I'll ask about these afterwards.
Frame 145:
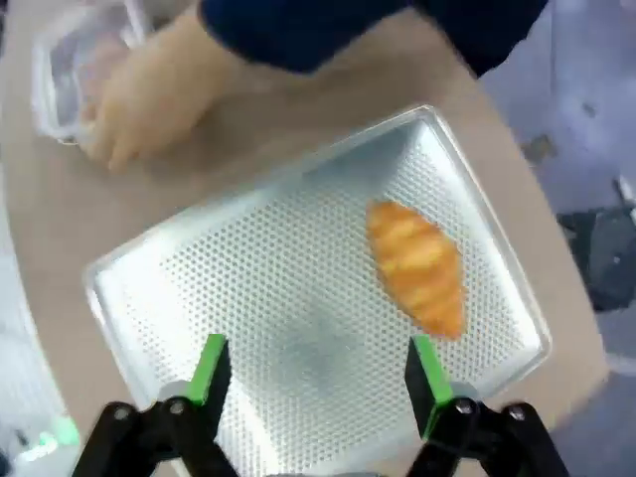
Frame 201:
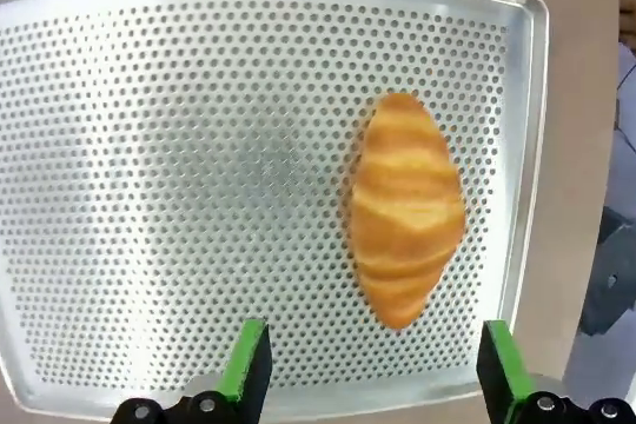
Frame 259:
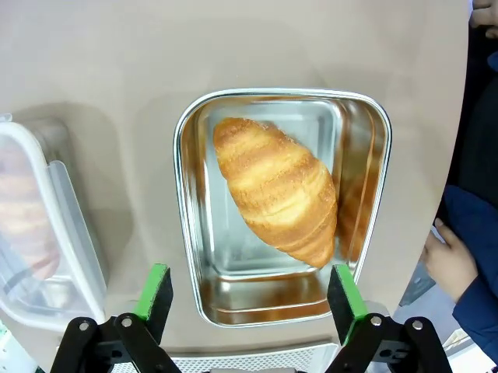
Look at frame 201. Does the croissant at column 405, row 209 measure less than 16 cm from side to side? Yes.
